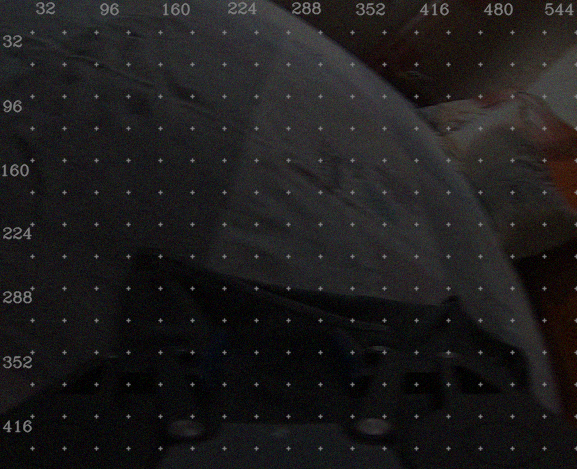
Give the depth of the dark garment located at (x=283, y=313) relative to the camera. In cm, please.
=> 19.9
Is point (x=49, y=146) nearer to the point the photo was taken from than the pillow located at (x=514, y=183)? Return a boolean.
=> true
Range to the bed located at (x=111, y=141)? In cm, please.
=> 20.6
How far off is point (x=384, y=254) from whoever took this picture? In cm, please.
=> 35.6
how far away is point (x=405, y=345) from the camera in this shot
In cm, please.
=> 26.0
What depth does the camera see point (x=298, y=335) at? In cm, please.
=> 19.7
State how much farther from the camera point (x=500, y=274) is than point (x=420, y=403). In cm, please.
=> 49.2
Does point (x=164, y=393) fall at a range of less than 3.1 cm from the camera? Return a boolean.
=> false
